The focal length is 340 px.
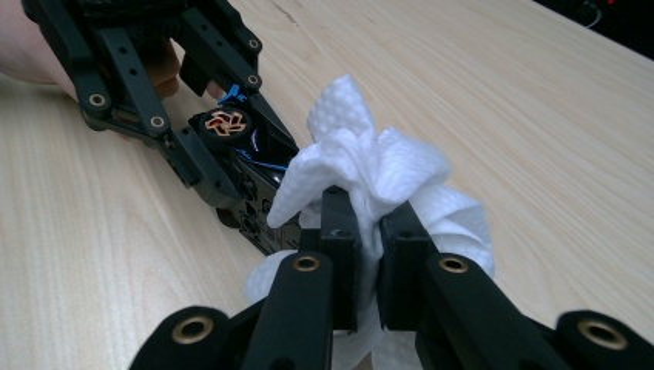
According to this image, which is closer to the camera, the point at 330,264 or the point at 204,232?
the point at 330,264

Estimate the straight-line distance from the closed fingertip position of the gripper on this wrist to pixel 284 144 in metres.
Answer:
0.067

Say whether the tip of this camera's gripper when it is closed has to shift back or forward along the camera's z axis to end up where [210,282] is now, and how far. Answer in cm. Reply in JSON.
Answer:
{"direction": "forward", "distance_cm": 5.2}

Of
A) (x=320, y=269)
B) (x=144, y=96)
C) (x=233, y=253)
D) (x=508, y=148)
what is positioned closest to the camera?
(x=320, y=269)

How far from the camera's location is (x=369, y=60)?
309 millimetres

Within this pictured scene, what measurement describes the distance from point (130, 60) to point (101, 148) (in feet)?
0.313

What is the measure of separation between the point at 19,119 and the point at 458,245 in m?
0.275

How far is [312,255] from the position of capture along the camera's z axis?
70mm

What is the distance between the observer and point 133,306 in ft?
0.502

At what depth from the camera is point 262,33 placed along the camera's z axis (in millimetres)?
321

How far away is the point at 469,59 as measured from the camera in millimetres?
331

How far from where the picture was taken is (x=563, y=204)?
22.1cm

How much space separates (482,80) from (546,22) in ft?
0.637

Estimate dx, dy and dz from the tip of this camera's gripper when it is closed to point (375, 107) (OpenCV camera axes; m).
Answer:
(0.030, -0.068, 0.154)

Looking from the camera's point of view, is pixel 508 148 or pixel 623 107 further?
pixel 623 107

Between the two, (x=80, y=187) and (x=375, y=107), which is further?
(x=375, y=107)

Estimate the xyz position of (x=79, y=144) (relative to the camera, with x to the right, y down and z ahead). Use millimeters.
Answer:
(-156, -26, 210)

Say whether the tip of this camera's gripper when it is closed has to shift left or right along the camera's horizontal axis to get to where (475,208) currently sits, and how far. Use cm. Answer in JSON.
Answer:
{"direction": "right", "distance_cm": 3.9}

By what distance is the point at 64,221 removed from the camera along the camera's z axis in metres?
0.176

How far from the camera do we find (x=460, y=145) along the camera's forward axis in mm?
248

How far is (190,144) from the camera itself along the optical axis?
0.474 ft

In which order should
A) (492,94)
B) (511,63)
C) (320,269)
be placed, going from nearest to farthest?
(320,269), (492,94), (511,63)

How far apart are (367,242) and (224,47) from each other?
133mm

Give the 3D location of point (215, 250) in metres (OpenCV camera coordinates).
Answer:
(-0.058, 0.034, 0.175)

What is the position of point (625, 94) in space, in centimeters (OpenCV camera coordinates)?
(28.7, -8.7, 32.0)

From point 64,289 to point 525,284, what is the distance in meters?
0.231

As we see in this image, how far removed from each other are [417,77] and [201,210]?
0.218 m
